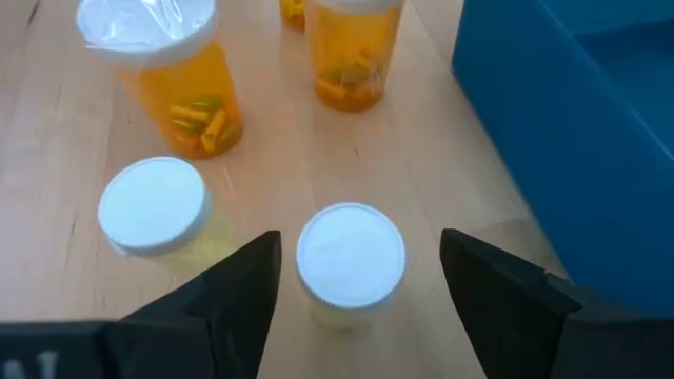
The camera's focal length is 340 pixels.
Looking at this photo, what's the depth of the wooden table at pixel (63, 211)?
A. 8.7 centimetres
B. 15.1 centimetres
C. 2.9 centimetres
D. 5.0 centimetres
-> B. 15.1 centimetres
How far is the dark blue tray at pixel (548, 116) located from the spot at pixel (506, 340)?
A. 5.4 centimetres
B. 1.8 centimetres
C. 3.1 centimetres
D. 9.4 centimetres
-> D. 9.4 centimetres
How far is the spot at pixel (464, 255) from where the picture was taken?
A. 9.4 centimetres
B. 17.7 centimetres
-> A. 9.4 centimetres
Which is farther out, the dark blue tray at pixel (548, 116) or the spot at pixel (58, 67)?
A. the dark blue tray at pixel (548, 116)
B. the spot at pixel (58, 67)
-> B. the spot at pixel (58, 67)
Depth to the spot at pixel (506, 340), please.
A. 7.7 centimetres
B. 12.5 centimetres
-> A. 7.7 centimetres
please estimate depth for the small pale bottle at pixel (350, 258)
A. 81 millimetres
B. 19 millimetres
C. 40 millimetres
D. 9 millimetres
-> A. 81 millimetres
